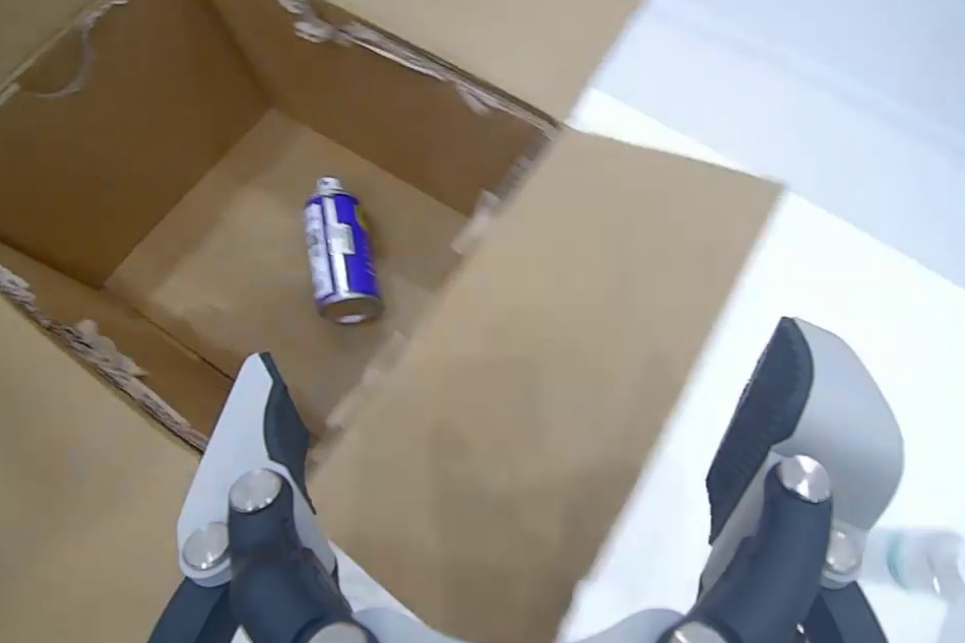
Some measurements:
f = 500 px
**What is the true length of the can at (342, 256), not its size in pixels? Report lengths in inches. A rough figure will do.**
5 inches end to end.

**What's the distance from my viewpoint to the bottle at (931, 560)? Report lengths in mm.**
The bottle at (931, 560) sits about 271 millimetres away.

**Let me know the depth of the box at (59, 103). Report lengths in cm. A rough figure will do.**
Estimated at 30 centimetres.

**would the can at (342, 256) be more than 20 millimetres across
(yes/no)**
Yes

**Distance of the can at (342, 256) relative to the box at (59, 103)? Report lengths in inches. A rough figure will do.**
It's about 8 inches.

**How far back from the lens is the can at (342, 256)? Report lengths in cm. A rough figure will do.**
Maybe 36 centimetres.

